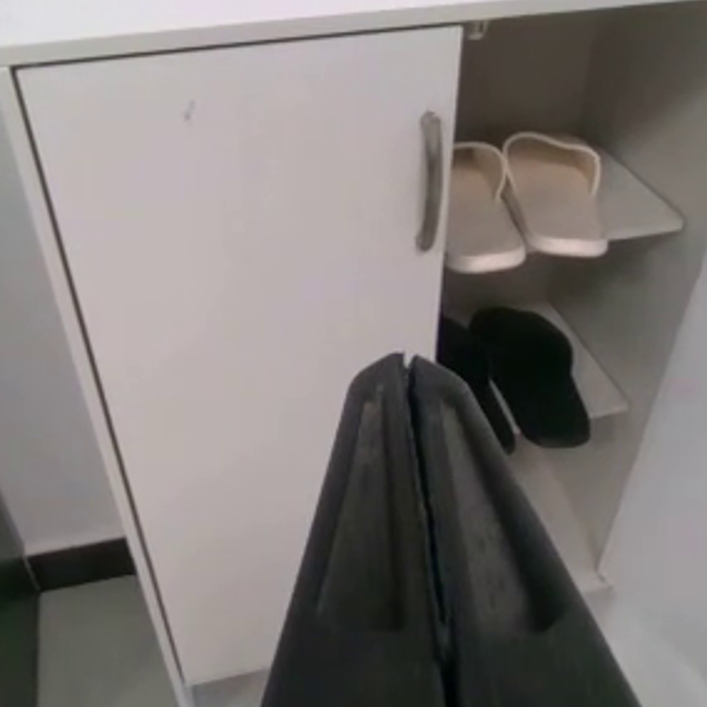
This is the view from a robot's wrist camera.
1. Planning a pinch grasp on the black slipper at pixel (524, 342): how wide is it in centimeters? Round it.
8 centimeters
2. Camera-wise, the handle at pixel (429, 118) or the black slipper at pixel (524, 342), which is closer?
the handle
